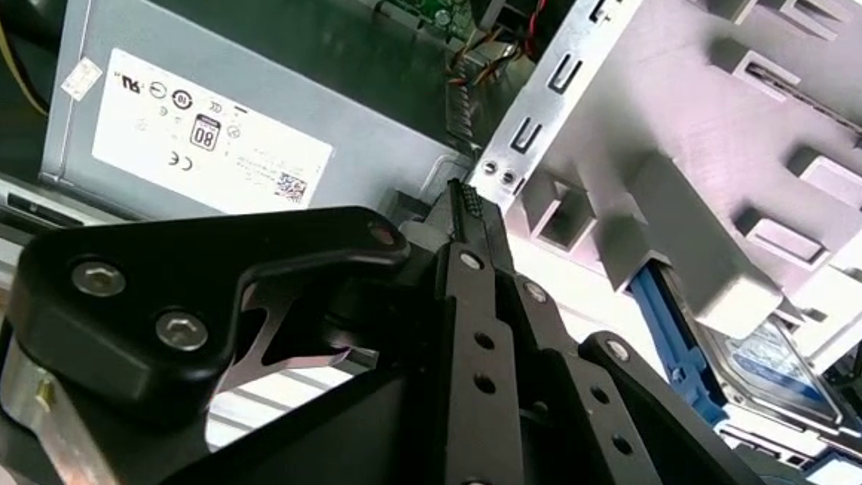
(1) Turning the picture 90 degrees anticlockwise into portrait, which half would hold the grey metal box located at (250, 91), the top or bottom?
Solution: bottom
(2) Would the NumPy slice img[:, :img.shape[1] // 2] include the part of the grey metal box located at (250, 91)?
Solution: yes
